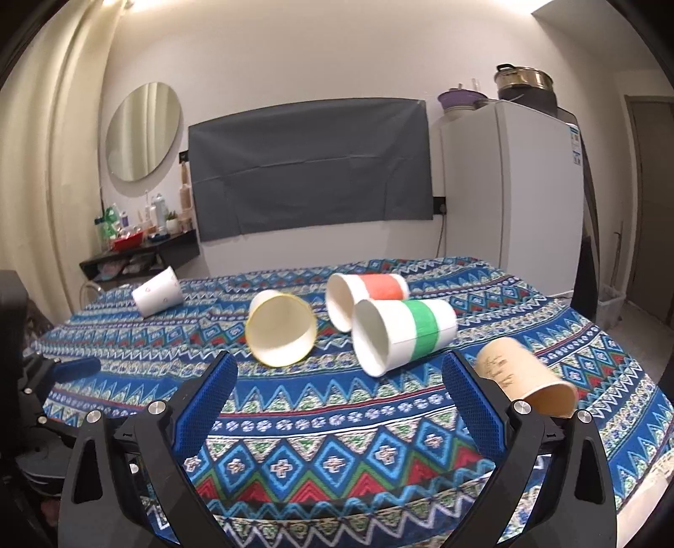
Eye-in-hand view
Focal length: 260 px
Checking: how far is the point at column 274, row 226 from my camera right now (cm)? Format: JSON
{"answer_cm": 116.0}

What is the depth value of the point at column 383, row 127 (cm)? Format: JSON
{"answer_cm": 103.4}

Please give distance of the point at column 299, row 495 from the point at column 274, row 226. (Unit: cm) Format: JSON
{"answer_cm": 113.8}

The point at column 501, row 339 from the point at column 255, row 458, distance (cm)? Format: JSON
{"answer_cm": 21.7}

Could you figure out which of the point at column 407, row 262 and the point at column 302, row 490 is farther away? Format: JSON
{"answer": "point at column 407, row 262"}

